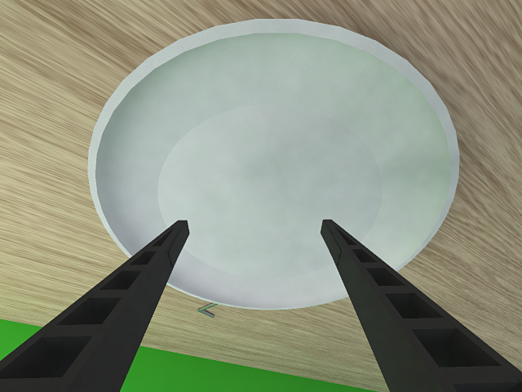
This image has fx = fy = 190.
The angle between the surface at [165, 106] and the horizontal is 26 deg.
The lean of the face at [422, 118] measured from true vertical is 45 deg.
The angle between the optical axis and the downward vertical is 36 deg.
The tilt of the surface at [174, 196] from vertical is 90 deg.
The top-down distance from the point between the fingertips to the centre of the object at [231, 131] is 0.038 m.
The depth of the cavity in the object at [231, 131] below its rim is 0.021 m.
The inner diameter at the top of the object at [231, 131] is 0.264 m.
